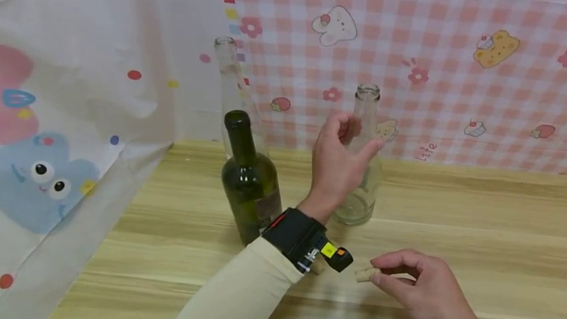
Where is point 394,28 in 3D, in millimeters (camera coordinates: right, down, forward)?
(171, -227, 515)

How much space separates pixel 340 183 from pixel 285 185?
31.0 centimetres

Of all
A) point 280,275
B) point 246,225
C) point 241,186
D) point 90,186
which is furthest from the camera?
point 90,186

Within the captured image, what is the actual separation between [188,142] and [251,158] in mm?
402

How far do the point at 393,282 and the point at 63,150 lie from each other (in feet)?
1.667

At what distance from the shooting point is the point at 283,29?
1.849ft

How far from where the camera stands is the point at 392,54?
21.63 inches

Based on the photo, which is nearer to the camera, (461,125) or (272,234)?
(272,234)

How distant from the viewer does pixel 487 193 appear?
2.088 ft

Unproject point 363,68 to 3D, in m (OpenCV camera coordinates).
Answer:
(0.140, -0.179, 0.590)

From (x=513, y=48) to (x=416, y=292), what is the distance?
17.30 inches

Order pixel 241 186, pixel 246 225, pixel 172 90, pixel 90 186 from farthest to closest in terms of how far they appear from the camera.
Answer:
1. pixel 172 90
2. pixel 90 186
3. pixel 246 225
4. pixel 241 186

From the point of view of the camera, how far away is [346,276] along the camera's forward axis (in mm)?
542

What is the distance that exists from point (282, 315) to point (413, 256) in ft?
0.732

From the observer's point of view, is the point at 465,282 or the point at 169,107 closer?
the point at 465,282

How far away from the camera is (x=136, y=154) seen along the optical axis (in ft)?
2.302

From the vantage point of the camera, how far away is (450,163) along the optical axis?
2.273 feet

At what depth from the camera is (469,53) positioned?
51.5cm

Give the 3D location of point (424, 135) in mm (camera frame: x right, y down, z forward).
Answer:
(284, -53, 660)

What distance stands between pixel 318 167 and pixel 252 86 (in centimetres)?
28.8

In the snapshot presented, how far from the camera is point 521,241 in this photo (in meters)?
0.546

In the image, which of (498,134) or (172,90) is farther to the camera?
(172,90)

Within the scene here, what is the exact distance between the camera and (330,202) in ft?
1.403
